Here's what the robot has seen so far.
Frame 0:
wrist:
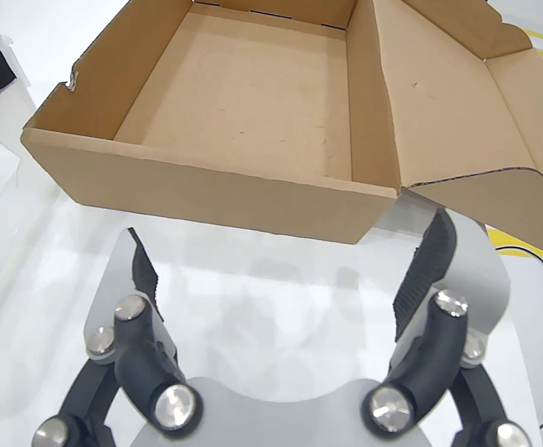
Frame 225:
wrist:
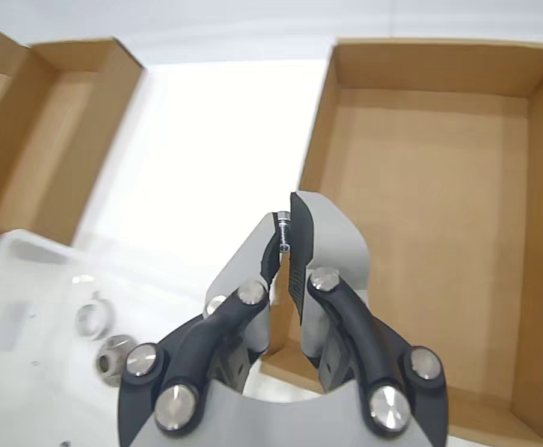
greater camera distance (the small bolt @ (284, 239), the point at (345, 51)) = The point at (345, 51).
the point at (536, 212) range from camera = 23.4 cm.
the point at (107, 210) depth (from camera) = 40.9 cm.
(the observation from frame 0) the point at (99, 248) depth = 20.0 cm.
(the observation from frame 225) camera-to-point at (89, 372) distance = 35.3 cm.
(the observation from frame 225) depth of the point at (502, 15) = 91.6 cm.
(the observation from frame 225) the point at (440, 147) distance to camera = 29.0 cm.
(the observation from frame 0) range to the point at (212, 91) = 27.1 cm.
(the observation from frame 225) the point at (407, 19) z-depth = 103.3 cm.
